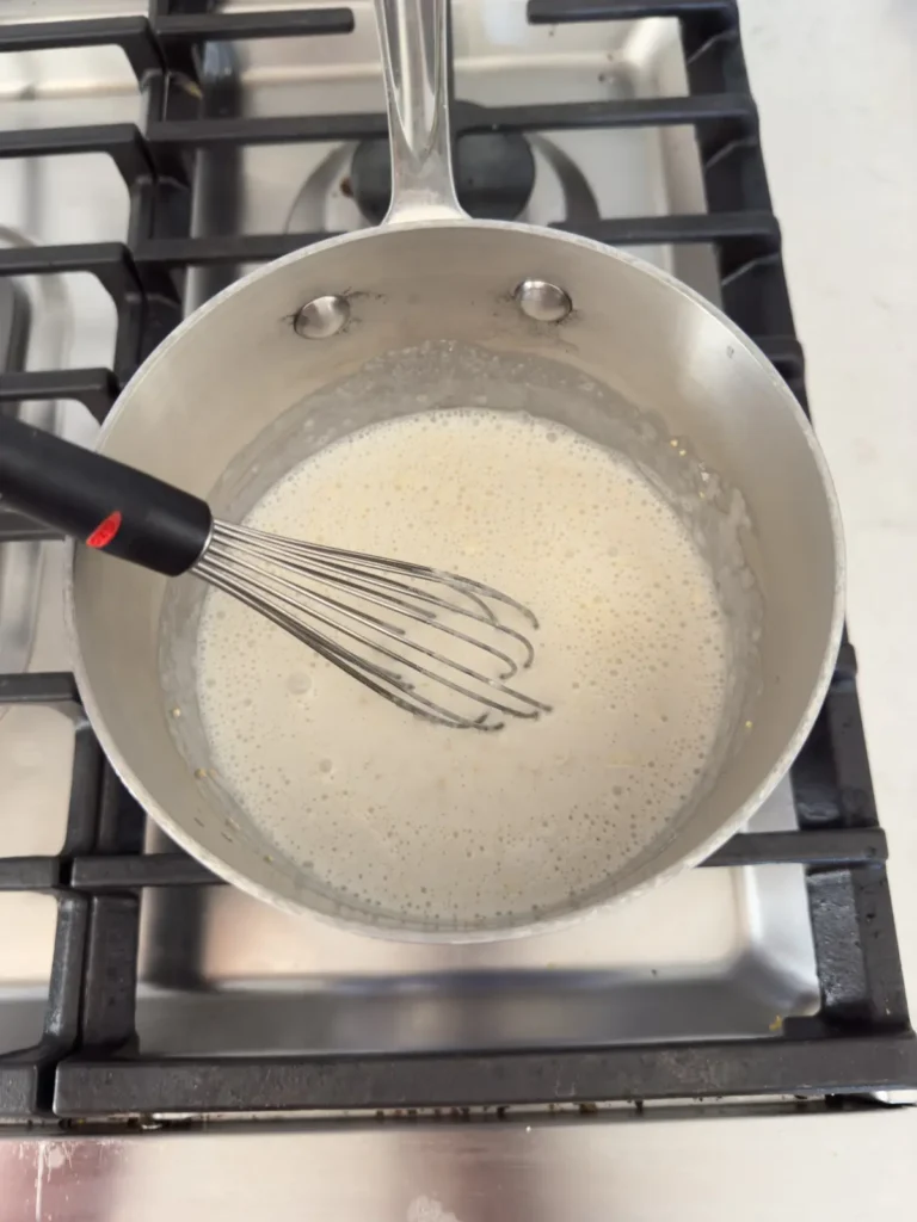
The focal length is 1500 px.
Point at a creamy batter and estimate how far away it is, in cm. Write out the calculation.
Position in the image: (523, 771)
Endpoints: (314, 874), (641, 477)
Size in the image = sqrt((641 - 314)^2 + (874 - 477)^2) = 514 px
Real size ≈ 15.0 cm
Distance = focal length * real size / size in the image = 1500 * 15.0 / 514 = 43.8 cm
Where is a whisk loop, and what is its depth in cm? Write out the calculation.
Position in the image: (386, 623)
Endpoints: (207, 545), (549, 707)
Size in the image = sqrt((549 - 207)^2 + (707 - 545)^2) = 378 px
Real size ≈ 10.9 cm
Distance = focal length * real size / size in the image = 1500 * 10.9 / 378 = 43.3 cm
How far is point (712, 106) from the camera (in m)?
0.429
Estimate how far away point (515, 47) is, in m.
0.476
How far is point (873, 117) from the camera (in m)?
0.458
